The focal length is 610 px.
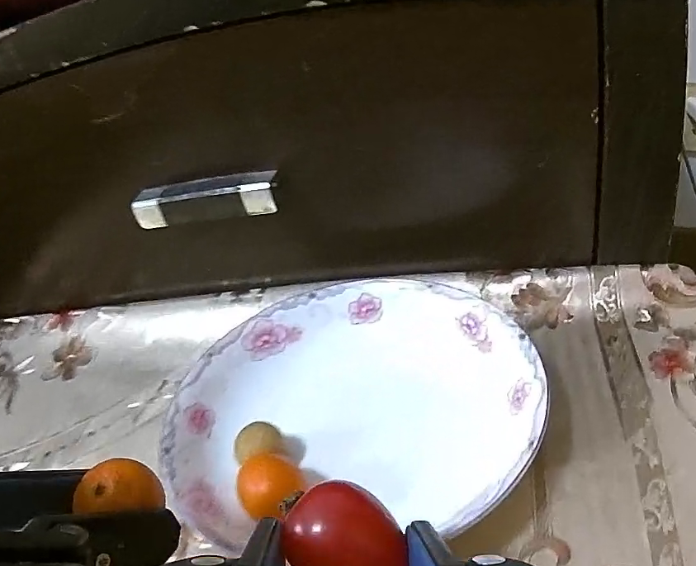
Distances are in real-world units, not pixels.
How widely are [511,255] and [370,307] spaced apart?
0.09 metres

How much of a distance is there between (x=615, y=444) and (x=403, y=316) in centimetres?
13.5

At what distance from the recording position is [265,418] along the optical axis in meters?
0.31

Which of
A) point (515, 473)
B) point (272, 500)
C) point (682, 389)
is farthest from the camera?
point (682, 389)

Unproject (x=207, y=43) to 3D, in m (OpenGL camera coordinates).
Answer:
(-0.076, 0.134, -0.314)

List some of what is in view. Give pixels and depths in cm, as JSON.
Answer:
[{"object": "floral-cloth stool", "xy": [674, 383], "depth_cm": 28.3}, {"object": "red tomato", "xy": [344, 538], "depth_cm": 13.0}]

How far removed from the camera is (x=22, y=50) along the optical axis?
0.32 metres

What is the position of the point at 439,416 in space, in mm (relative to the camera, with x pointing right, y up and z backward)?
(45, -65, -293)

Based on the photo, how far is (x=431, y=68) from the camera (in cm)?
30.6

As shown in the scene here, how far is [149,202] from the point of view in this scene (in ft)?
1.17

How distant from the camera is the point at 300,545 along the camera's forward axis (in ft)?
0.43

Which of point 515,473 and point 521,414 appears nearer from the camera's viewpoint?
point 515,473

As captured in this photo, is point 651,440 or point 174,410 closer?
point 651,440

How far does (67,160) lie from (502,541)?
1.114 ft

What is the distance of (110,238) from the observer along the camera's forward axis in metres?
0.40

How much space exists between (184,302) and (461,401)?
0.21 metres

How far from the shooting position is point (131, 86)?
0.33 m

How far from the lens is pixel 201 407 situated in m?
0.31
